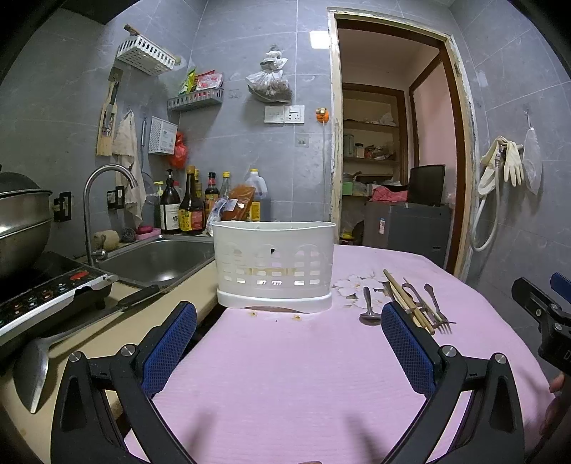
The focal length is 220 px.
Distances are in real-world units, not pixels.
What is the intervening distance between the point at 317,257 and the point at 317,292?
55 millimetres

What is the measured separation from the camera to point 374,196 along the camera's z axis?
1843 millimetres

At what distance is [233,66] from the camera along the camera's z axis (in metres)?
0.794

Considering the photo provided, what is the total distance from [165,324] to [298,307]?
0.250 m

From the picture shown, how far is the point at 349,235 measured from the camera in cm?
203.8

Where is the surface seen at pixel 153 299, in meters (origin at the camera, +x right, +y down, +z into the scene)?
(-0.220, 0.097, 0.306)

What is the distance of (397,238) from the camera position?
1.212 meters

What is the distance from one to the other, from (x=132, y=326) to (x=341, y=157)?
907 millimetres

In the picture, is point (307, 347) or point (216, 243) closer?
point (307, 347)

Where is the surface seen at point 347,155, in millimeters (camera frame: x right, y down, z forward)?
(600, -851, 2003)

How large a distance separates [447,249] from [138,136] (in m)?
1.813

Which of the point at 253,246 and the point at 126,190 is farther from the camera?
the point at 126,190

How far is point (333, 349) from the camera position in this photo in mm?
232

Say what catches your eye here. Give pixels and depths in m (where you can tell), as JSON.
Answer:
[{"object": "pink tablecloth", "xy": [285, 374], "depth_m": 0.195}, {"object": "sink", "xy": [156, 258], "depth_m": 0.694}, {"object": "induction hob", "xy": [43, 289]}, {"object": "chopsticks", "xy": [407, 299], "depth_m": 0.334}, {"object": "white slotted utensil holder", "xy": [273, 266], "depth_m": 0.304}, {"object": "spoon", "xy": [369, 312], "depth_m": 0.300}]

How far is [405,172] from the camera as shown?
184.5cm

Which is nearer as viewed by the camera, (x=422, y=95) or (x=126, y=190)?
(x=126, y=190)

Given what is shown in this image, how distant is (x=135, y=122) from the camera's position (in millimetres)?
613

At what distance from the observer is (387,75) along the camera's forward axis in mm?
1640
